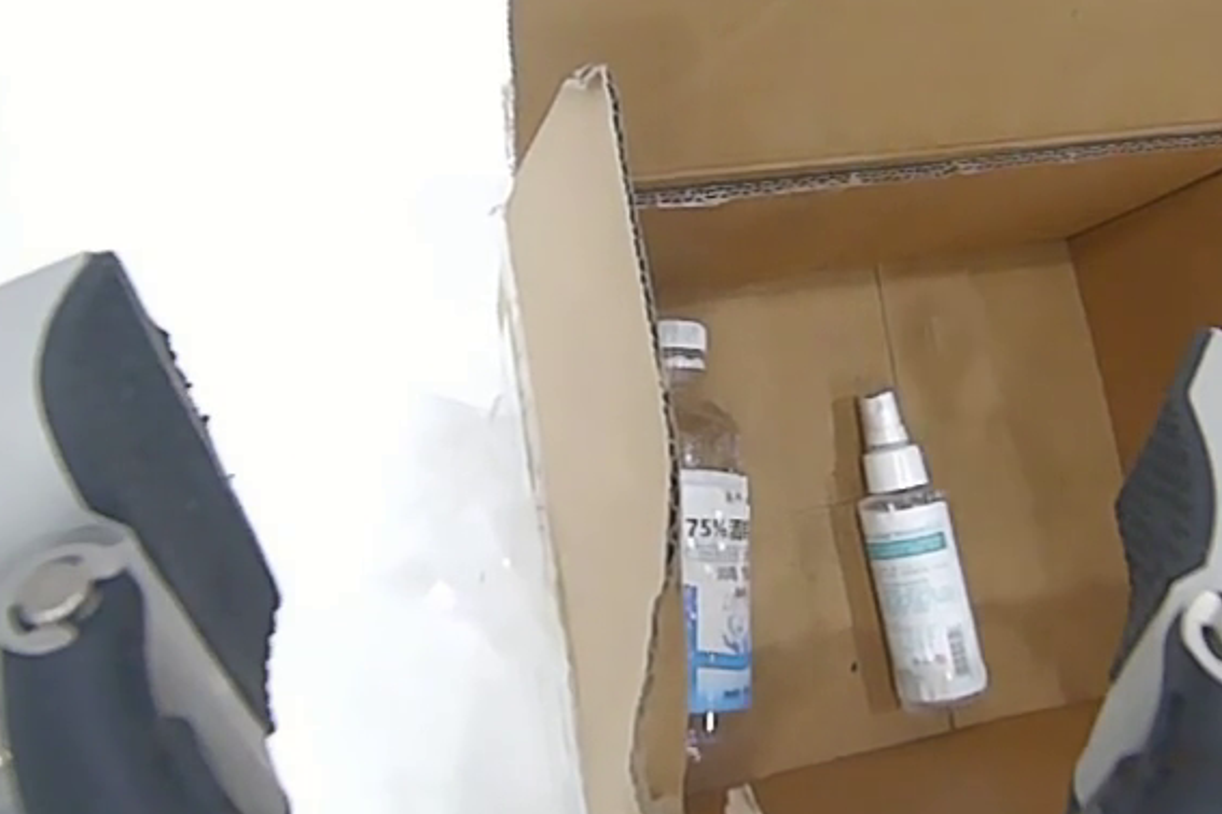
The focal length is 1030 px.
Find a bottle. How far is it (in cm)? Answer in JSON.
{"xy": [914, 563], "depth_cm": 44.5}
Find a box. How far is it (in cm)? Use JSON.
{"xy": [942, 95], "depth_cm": 33.0}
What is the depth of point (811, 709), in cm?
45.6
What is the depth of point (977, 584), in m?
0.483
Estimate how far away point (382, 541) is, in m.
0.442
